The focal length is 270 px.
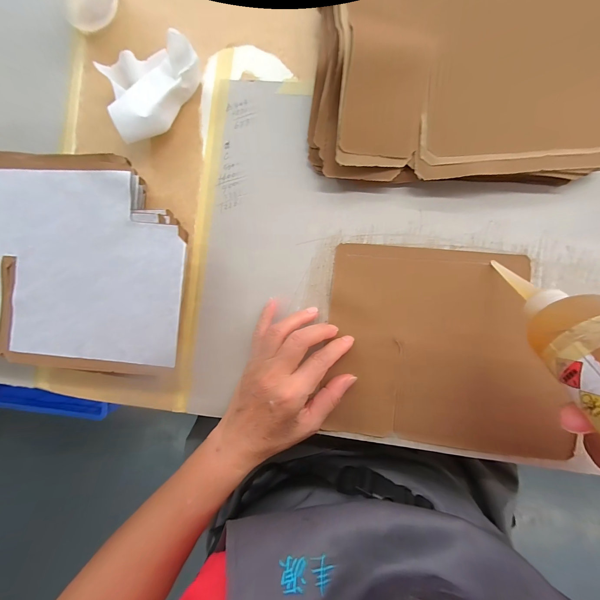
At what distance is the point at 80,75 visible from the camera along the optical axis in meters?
0.295

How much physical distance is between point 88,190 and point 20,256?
0.293 feet

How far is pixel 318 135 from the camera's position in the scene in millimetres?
256

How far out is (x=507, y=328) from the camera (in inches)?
9.76

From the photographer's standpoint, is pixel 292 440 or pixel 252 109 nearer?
pixel 292 440

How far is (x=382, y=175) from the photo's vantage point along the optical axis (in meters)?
0.260

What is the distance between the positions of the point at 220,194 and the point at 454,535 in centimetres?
36.4

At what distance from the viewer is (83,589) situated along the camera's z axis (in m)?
0.215

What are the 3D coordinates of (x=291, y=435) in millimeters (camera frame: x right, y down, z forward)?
(-8, 122, 240)

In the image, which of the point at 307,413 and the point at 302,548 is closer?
the point at 302,548

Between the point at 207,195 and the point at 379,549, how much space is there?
0.343 metres

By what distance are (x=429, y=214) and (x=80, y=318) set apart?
0.352 meters

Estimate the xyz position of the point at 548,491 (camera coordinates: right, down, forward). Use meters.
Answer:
(0.850, 0.654, 0.914)

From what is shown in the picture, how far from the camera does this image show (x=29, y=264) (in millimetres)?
252

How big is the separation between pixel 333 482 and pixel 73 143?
1.525 ft

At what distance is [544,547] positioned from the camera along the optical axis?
89.6 centimetres

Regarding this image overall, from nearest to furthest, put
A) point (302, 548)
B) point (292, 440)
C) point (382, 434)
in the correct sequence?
point (302, 548)
point (292, 440)
point (382, 434)

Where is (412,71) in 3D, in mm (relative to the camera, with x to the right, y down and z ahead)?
(99, -200, 235)

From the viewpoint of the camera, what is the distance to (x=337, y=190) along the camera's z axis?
27.7cm

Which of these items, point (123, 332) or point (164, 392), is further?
point (164, 392)

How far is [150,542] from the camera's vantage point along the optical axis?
22.2 cm

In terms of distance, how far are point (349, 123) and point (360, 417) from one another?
279 mm

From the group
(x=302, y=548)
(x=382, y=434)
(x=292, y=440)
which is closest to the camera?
(x=302, y=548)
